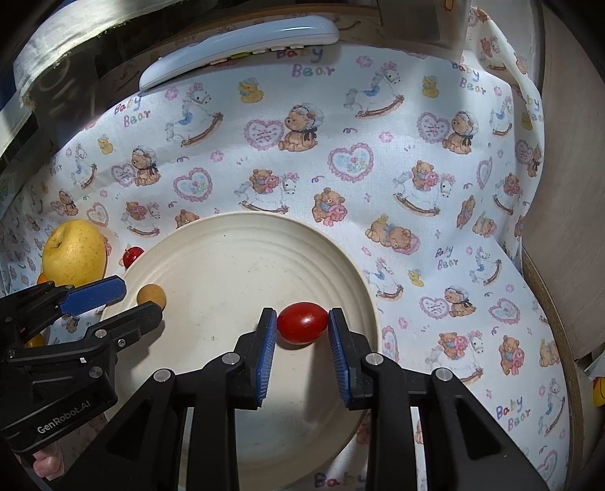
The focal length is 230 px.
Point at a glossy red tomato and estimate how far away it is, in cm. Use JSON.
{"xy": [303, 322], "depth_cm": 11.9}
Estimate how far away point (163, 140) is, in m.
0.14
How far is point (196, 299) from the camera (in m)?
0.15
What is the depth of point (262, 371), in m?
0.07
